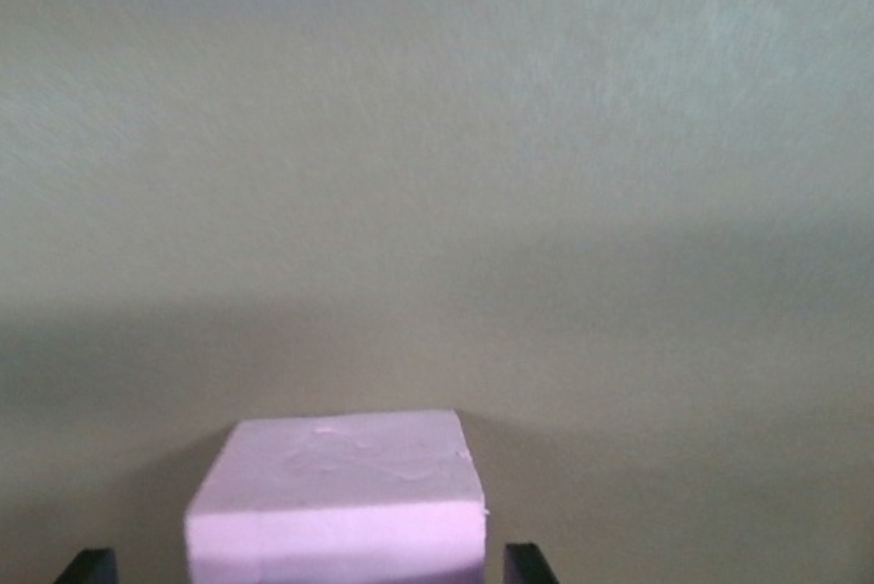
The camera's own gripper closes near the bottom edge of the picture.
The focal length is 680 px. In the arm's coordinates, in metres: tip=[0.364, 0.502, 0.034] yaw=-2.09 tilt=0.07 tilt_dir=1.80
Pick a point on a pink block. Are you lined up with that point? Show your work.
Pink block: pixel (337, 530)
Where the gripper would land: (313, 556)
Offset right in the picture ~ 0.008 m
Offset up in the picture ~ 0.021 m
Picture right, in the arm's axes = (cos(yaw), sin(yaw)) = (cos(-2.09), sin(-2.09)) = (-0.496, -0.868)
Picture up, in the arm's axes = (-sin(yaw), cos(yaw)) = (0.868, -0.496)
Move = offset right * picture right + offset up * picture up = 0.008 * (-0.496, -0.868) + 0.021 * (0.868, -0.496) = (0.014, -0.017) m
Goal = tip + move = (0.364, 0.502) + (0.014, -0.017) = (0.378, 0.485) m
Distance to move = sqrt(0.014**2 + (-0.017)**2) = 0.022 m
Lined up (within 0.02 m)? 0.022 >= 0.02, so no
